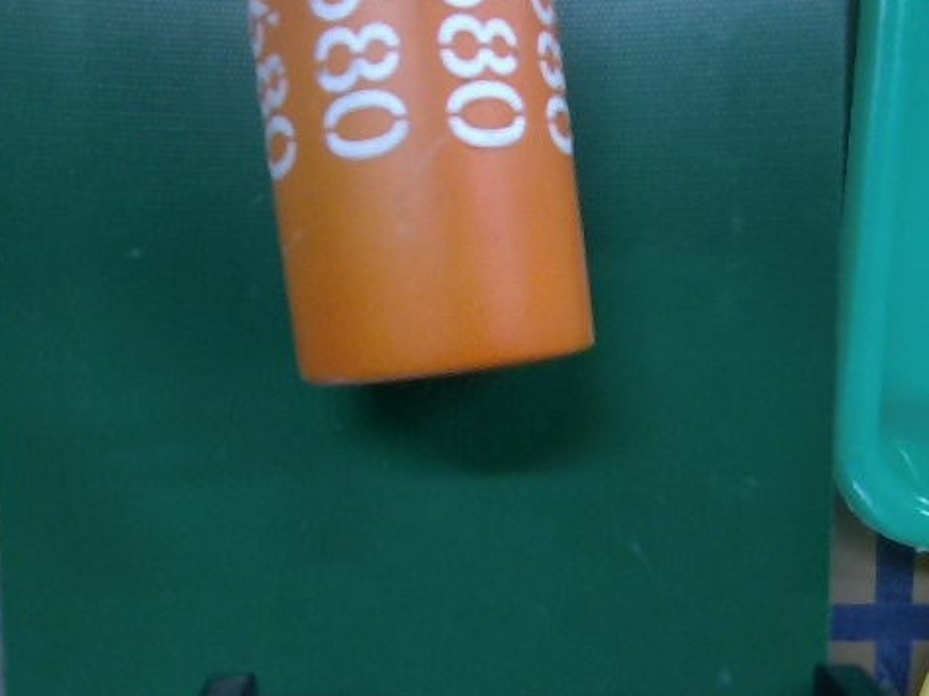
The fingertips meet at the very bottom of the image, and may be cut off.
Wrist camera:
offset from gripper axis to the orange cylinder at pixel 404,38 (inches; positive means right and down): (-1, -4)
